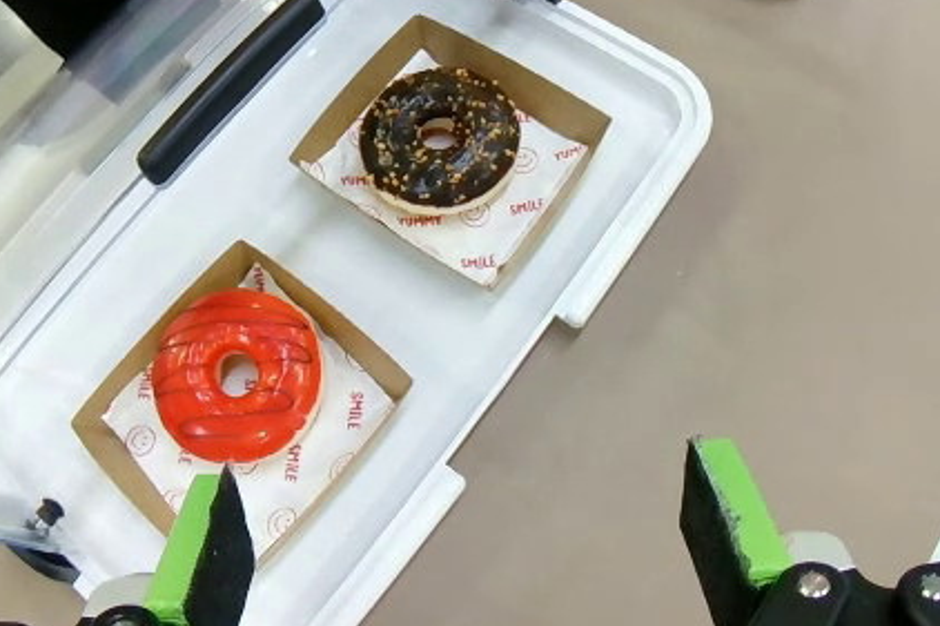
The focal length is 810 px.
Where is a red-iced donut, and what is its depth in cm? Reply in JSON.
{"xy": [219, 426], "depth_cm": 39.4}
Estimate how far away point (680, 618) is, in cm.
37.9
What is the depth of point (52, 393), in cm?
43.9
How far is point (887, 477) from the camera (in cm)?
40.0
